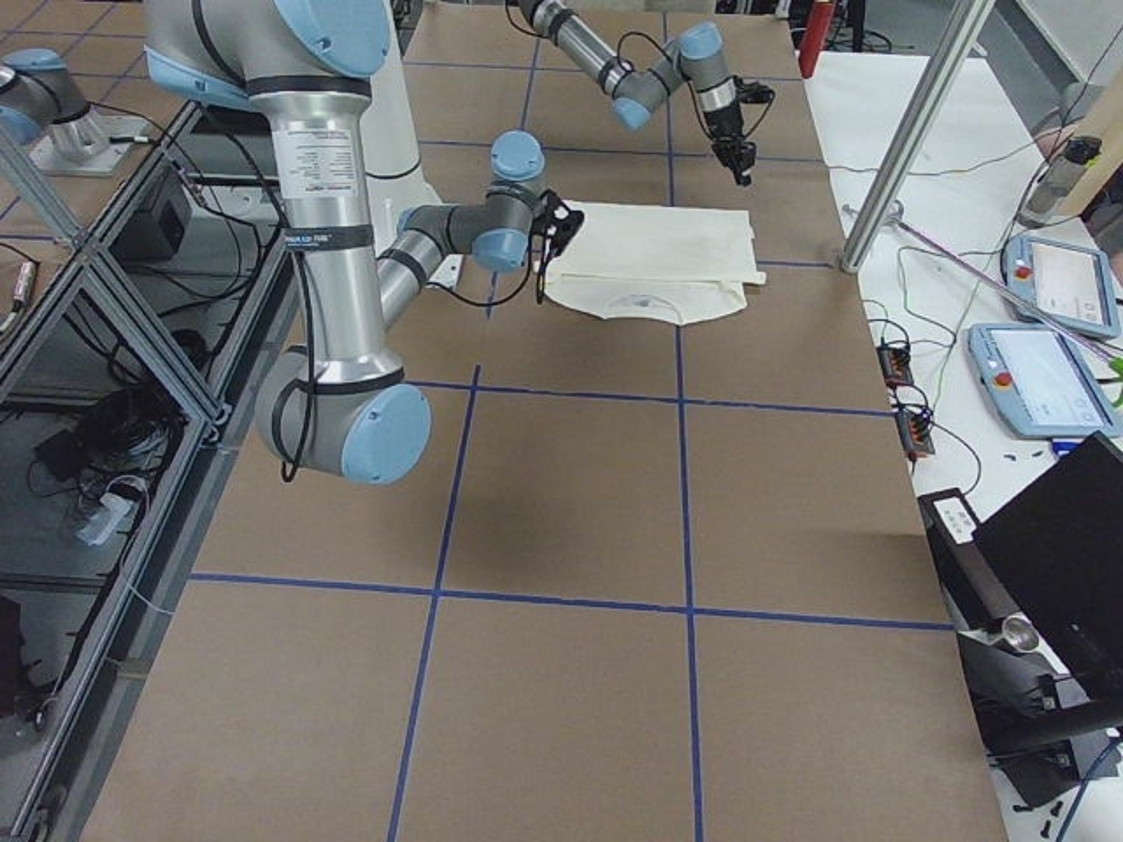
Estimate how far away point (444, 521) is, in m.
1.092
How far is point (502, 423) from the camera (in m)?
1.207
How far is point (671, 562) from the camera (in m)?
1.052
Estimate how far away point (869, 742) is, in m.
0.901
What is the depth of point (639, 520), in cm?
109.0
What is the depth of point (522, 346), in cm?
131.4
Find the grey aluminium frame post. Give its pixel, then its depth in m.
(962, 30), 1.021 m
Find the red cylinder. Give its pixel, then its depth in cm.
(818, 27), 199.0 cm
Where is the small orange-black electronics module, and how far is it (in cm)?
(894, 362), 138.4 cm
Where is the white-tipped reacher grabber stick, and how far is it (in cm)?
(948, 253), 158.5 cm
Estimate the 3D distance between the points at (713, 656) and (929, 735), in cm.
30.7
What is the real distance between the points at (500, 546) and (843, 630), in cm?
54.7
